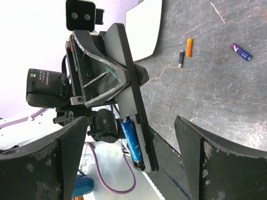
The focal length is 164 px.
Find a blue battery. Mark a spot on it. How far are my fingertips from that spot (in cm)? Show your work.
Where the fingertips would meet: at (130, 120), depth: about 14.9 cm
Blue battery: at (132, 139), depth: about 16.1 cm
Forward = object depth - fingertip depth = 16.1 - 14.9 = 1.2 cm
Right of the fingertips: about 0.2 cm
Down from the fingertips: about 2.1 cm
Straight-line distance = sqrt(forward^2 + right^2 + down^2) = sqrt(1.2^2 + 0.2^2 + 2.1^2) = 2.4 cm
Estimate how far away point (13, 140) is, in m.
0.358
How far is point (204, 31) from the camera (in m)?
0.355
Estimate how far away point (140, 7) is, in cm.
56.7
